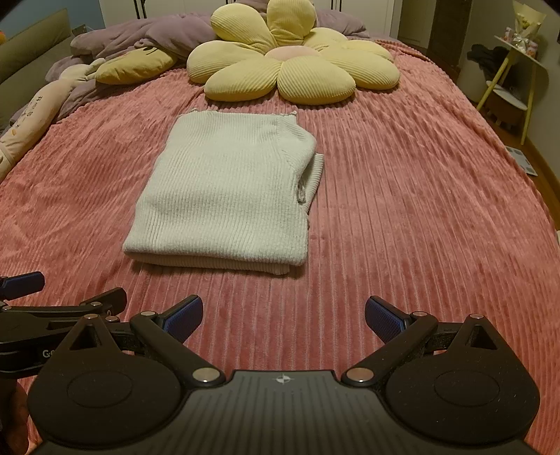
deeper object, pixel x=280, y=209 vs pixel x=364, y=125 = pixel x=364, y=125
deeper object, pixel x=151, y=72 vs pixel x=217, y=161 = pixel x=151, y=72
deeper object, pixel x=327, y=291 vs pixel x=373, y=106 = pixel x=373, y=106
